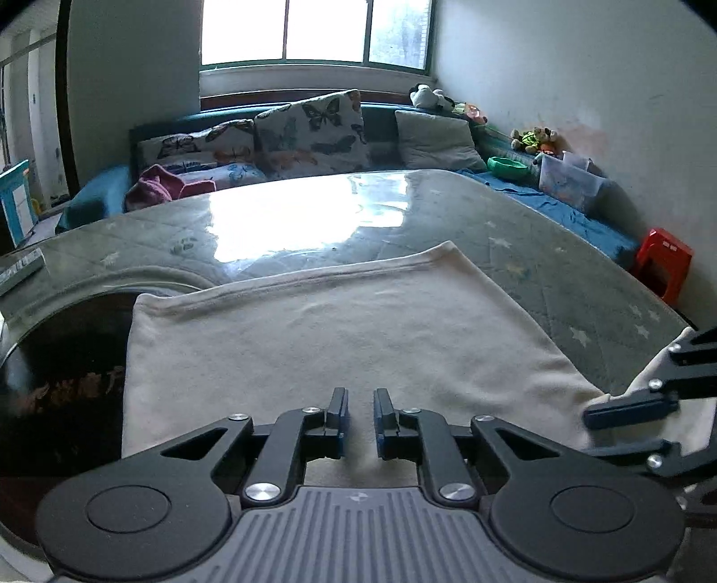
Prompt: is the cream garment at 336,340 closer than 40 cm to the camera
True or false? (Use "NOT_FOUND" if it's out of view.)
Response: True

Prompt: how much farther is the green bowl at 507,167 compared to the surface at 77,379
Tell me briefly. (Use "NOT_FOUND" if it's out of view.)
Response: About 154.1 cm.

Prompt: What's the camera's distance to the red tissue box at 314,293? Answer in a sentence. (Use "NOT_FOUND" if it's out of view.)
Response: NOT_FOUND

Prompt: I want to know how far the surface at 323,232 is from the camera. Answer in a sentence.
Response: The surface at 323,232 sits about 34.0 cm away.

Prompt: Find the sofa. Give the pixel, then the depth in centimetres. (Use "NOT_FOUND" if it's out of view.)
Response: 381,120, 174.5 cm

